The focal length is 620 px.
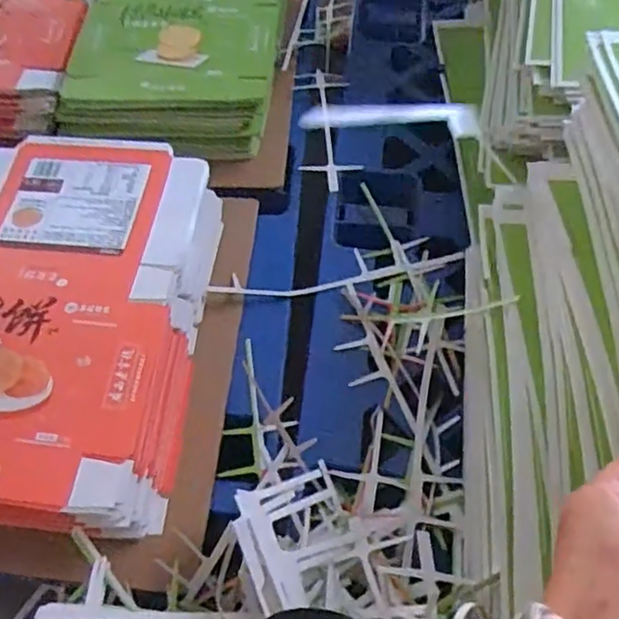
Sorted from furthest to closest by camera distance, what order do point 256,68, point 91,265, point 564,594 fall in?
point 256,68 → point 91,265 → point 564,594

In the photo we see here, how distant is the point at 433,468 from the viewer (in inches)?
27.70

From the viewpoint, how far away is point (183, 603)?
61.6 centimetres

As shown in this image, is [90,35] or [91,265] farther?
[90,35]

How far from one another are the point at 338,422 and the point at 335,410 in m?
0.01

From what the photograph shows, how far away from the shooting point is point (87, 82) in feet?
2.84

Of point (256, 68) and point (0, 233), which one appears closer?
point (0, 233)

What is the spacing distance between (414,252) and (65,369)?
1.607 ft

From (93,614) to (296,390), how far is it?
335mm

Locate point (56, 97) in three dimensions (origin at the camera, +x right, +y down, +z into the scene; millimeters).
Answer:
(-369, -310, 899)

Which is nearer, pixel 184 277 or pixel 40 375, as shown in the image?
pixel 40 375

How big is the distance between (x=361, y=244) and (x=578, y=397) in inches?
16.96

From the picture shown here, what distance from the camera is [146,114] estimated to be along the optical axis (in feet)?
2.85

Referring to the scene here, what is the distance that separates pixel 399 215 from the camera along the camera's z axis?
3.080 feet

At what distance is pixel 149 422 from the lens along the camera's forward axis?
0.62 metres

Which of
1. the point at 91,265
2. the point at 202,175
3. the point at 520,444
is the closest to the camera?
the point at 520,444

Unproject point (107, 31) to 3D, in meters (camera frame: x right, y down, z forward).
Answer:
(-0.297, -0.407, 0.913)

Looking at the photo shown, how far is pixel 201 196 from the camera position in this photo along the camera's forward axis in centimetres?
75.9

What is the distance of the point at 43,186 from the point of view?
2.456 ft

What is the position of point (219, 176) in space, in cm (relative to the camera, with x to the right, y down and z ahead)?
(-13.5, -19.7, 92.8)

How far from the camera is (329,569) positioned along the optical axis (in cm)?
60.4

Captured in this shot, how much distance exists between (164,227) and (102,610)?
410 mm

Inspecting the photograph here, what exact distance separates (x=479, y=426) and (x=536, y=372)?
0.347 ft
